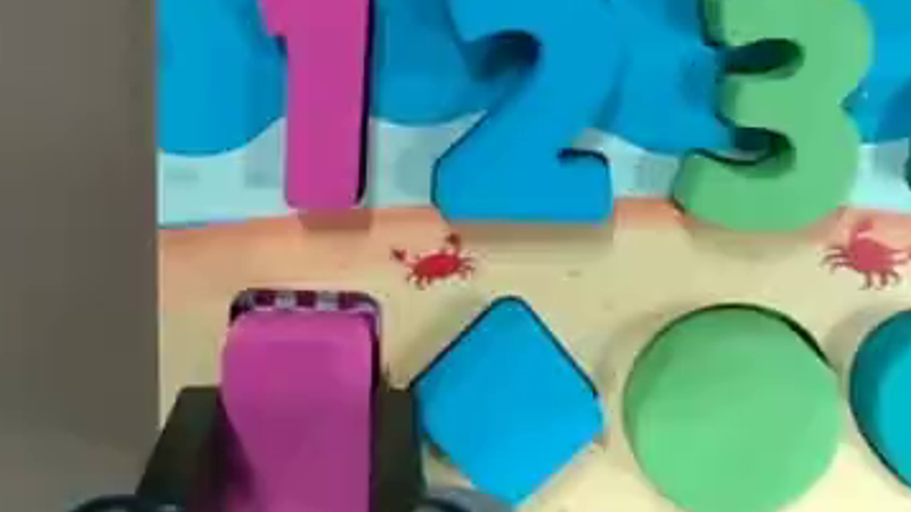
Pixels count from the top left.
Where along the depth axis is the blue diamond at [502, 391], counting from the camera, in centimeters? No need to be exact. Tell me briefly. The blue diamond at [502, 391] sits 15 centimeters from the camera.
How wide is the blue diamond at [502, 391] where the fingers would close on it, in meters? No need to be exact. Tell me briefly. The blue diamond at [502, 391] has a width of 0.03 meters.
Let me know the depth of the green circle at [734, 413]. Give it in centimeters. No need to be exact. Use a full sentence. In camera coordinates, the green circle at [734, 413] has a depth of 15 centimeters.
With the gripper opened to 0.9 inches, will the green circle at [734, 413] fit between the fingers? nope
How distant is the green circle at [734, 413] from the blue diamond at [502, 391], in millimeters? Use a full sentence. The green circle at [734, 413] lies at a distance from the blue diamond at [502, 391] of about 37 millimeters.
